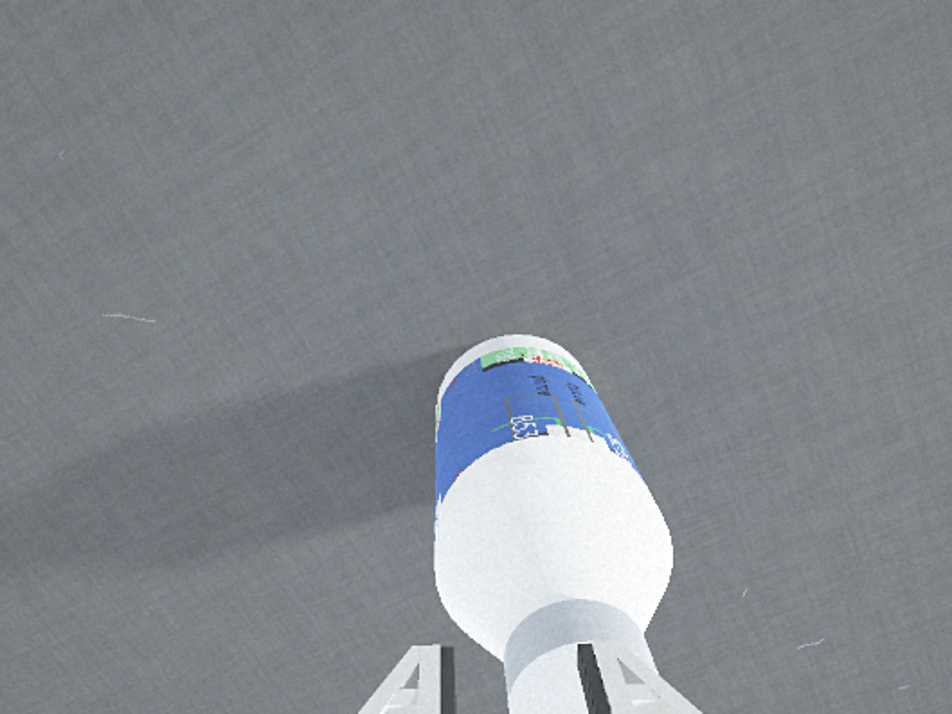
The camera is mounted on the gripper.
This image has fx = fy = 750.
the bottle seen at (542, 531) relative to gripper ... Right 0.9 centimetres, then up 0.4 centimetres, then forward 3.7 centimetres
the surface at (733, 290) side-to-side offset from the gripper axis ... Right 9.0 centimetres
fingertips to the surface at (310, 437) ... 17.2 centimetres
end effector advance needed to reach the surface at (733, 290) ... 15.7 centimetres
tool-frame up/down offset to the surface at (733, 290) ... Up 3.2 centimetres
